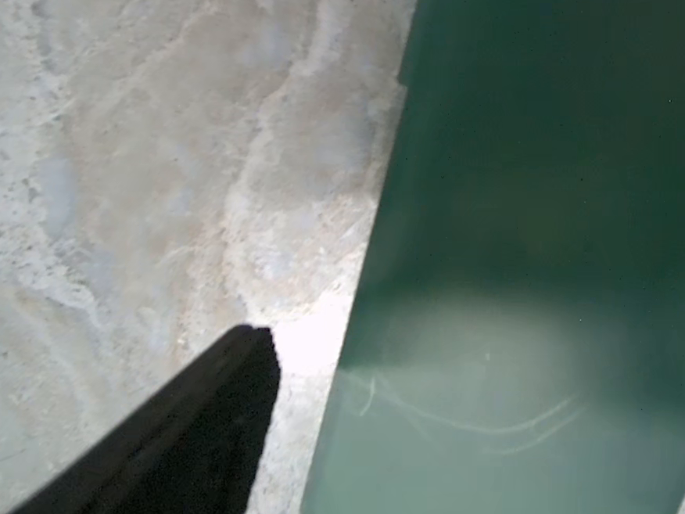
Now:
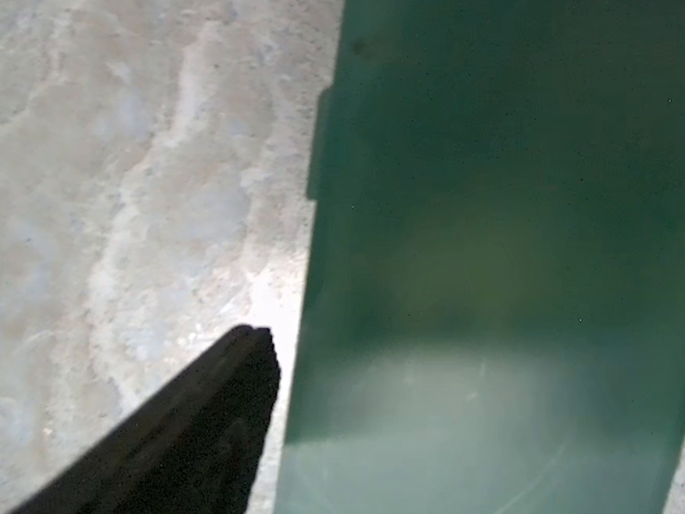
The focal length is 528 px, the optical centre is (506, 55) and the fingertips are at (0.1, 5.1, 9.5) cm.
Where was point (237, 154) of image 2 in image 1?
[366, 84]
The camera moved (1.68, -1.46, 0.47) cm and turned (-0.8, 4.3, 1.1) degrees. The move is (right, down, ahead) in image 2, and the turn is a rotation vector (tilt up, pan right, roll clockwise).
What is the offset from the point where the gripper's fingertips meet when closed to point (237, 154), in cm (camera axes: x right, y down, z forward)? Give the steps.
In image 1: (366, 84)
Lens distortion: small
With the camera's turn undone = (366, 84) rotated by (0.8, -4.3, -1.1) degrees = (323, 80)
Disparity in x = 323 - 237 = 86 px
Pixels from centre = 323 - 506 = -183 px
Depth = (focal length * move right - pixels from centre * move ahead) / disparity = (528 * 1.68 - (-183) * 0.47) / 86 = (887.04 - (-86.01)) / 86 = 973.05 / 86 = 11.3 cm
Right of the camera = (x - centre x) * depth / focal length = (237 - 506) * 11.3 / 528 = -5.8 cm
Down from the camera = (y - centre y) * depth / focal length = (154 - 55) * 11.3 / 528 = 2.1 cm
Offset = (right, down, depth) - fingertips = (-5.8, 2.1, 11.3) - (0.1, 5.1, 9.5) = (-5.9, -3.0, 1.8) cm
Would closing now pinch that exact spot? no
